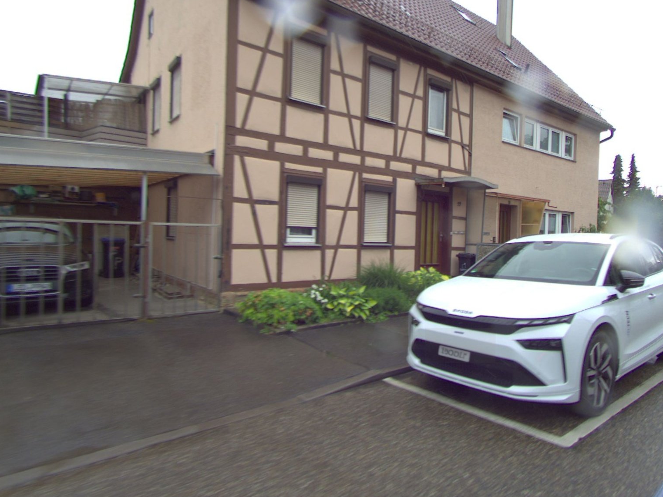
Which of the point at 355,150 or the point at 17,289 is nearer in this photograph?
the point at 17,289

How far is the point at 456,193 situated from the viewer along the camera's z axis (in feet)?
37.3

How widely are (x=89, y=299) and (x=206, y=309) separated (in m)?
2.08

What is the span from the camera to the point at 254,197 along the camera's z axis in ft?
26.6

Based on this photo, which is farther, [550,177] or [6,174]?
[550,177]

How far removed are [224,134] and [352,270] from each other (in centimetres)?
374

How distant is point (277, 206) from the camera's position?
8.40 metres

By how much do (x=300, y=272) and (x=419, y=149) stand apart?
14.1ft

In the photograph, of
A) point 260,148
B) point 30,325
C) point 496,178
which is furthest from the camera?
point 496,178

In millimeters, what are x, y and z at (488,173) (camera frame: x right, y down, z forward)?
(4518, -2059, 12149)

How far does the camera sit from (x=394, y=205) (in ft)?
33.2

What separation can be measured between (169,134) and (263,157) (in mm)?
3884

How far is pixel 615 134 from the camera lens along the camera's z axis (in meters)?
15.9

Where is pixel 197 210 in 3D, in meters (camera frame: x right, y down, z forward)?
(-2.69, -0.73, 8.87)

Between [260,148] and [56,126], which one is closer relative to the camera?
[260,148]

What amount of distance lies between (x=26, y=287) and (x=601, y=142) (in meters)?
18.4

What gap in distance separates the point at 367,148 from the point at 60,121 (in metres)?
9.11

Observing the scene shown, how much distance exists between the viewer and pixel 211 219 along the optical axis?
324 inches

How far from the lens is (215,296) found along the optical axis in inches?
313

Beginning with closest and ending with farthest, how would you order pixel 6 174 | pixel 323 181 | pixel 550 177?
pixel 323 181 → pixel 6 174 → pixel 550 177

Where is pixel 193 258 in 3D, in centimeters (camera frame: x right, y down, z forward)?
(-283, 20, 906)

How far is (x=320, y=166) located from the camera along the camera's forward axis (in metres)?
8.91

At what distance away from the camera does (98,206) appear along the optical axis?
12806 millimetres
